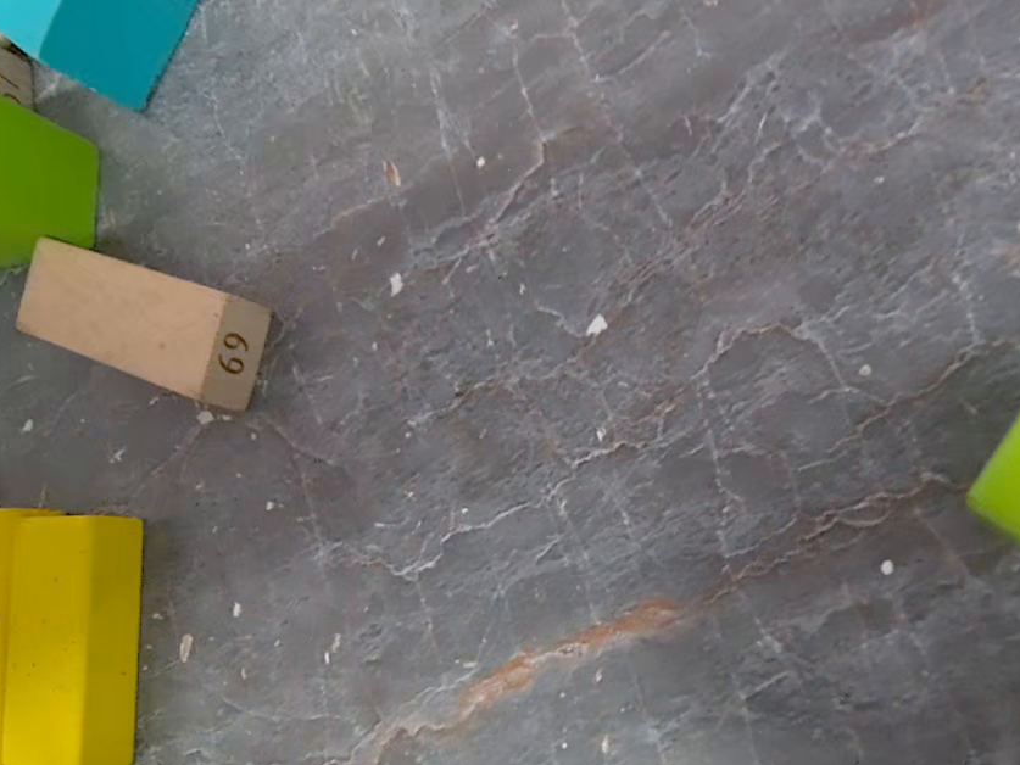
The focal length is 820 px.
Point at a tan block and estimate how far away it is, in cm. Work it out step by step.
Location: (167, 330)
Endpoints: (128, 371), (161, 273)
Span in pixels = √((161 − 128)² + (371 − 273)²) = 103 px
Physical span ≈ 2.4 cm
Distance from the camera = focal length × physical span / span in pixels = 820 × 2.4 / 103 = 19.1 cm
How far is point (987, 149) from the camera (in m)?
0.142
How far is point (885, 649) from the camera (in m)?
0.143
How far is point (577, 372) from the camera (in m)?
0.170
